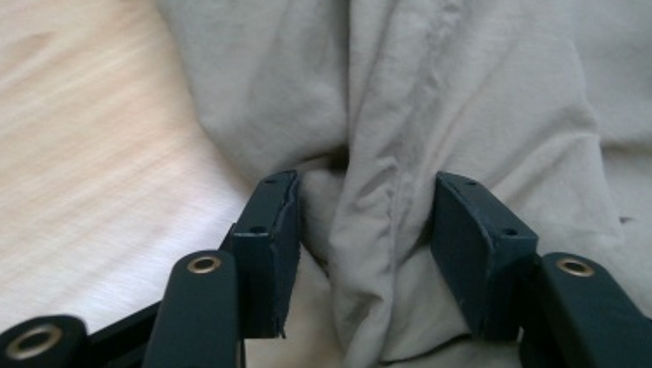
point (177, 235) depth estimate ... 0.127 metres
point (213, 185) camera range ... 0.120 metres
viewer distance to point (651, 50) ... 0.165 metres
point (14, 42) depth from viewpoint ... 0.153 metres
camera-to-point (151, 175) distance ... 0.134 metres
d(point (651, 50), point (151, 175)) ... 0.217 metres
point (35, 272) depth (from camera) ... 0.119 metres
